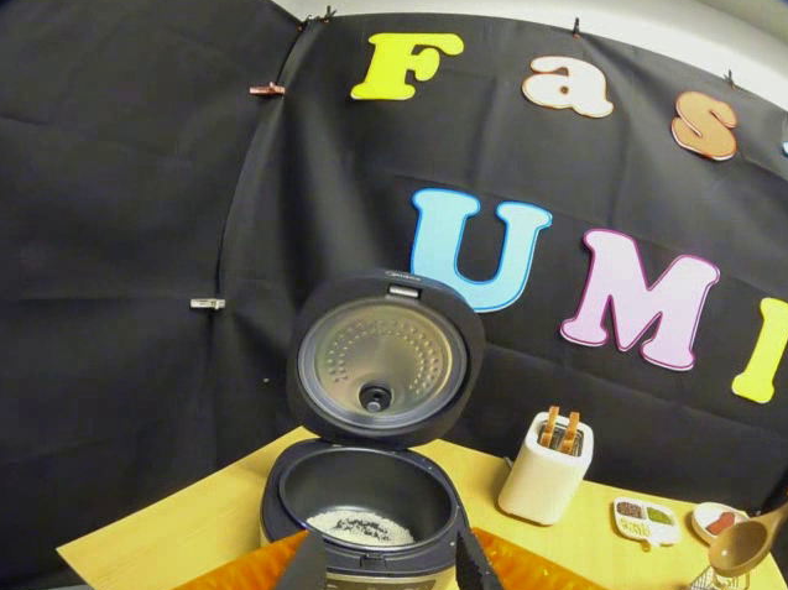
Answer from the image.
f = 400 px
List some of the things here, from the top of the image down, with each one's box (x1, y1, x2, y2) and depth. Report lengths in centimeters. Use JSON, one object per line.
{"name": "colorful letter cutout", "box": [522, 56, 614, 118], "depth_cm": 72.6}
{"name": "colorful letter cutout", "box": [411, 189, 552, 313], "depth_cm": 90.2}
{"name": "colorful letter cutout", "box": [560, 229, 720, 371], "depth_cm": 81.5}
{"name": "white divided plate", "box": [611, 497, 680, 549], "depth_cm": 61.8}

